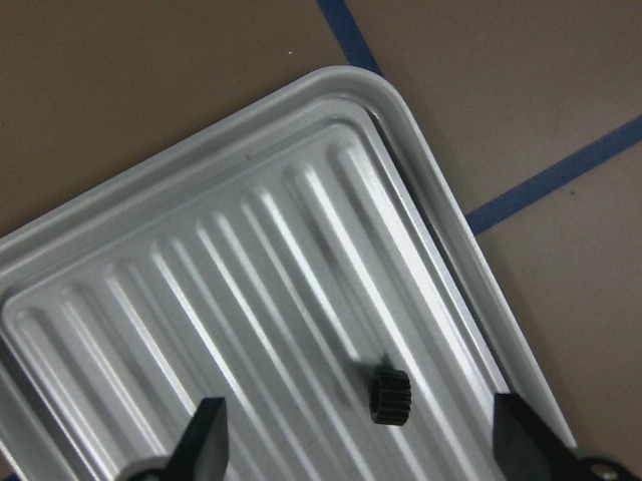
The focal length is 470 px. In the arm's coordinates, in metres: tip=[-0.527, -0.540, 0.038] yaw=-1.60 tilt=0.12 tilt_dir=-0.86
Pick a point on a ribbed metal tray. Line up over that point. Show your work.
Ribbed metal tray: pixel (291, 251)
Going straight down, the gripper lands at: (342, 371)
Offset right in the image ≈ -0.022 m
Offset up in the image ≈ 0.052 m
Image right, in the arm's axes = (cos(yaw), sin(yaw)) = (cos(-1.60), sin(-1.60)) = (-0.029, -1.000)
Image up, in the arm's axes = (-sin(yaw), cos(yaw)) = (1.000, -0.029)
Move = offset right × image right + offset up × image up = -0.022 × (-0.029, -1.000) + 0.052 × (1.000, -0.029) = (0.053, 0.020) m
Target = tip + move = (-0.527, -0.540) + (0.053, 0.020) = (-0.474, -0.520) m
Distance to move = √(0.053² + 0.020²) = 0.057 m
Lined up before moving (within 0.02 m)? 0.057 ≥ 0.02, so no
